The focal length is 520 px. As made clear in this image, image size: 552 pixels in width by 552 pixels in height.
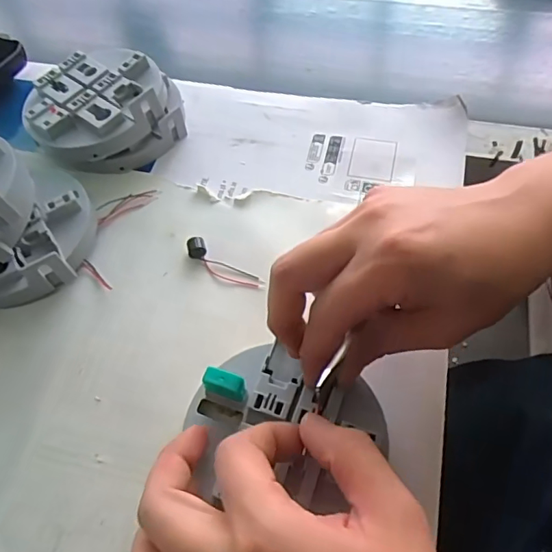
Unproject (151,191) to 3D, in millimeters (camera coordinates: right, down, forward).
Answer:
(-89, -60, 370)

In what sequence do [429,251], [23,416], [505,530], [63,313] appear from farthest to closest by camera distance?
[505,530] > [63,313] > [23,416] > [429,251]

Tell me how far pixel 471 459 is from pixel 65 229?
1.074 ft

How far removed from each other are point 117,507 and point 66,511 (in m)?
0.026

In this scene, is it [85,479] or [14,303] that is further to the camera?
[14,303]

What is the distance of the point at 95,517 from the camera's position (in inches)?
10.27

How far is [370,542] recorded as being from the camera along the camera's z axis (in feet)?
0.611

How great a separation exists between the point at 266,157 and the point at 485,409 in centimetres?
25.1

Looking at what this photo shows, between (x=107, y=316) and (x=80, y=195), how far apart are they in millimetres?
90

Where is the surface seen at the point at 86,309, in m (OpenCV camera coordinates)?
(-0.117, 0.020, 0.319)

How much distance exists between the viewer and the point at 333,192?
0.366 meters

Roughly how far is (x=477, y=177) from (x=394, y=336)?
0.193 m

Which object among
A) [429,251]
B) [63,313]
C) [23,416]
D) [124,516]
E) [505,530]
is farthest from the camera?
[505,530]

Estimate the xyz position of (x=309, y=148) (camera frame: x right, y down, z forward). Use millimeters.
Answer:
(25, -96, 389)

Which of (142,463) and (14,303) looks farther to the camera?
(14,303)

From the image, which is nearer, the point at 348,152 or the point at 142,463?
the point at 142,463

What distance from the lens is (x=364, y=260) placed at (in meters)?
0.221

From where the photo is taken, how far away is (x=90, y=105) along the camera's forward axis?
364 mm

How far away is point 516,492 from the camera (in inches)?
14.33

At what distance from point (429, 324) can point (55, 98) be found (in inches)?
12.06

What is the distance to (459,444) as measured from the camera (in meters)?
0.386

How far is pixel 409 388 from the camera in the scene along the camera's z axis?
0.939 feet

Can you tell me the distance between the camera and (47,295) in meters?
0.323
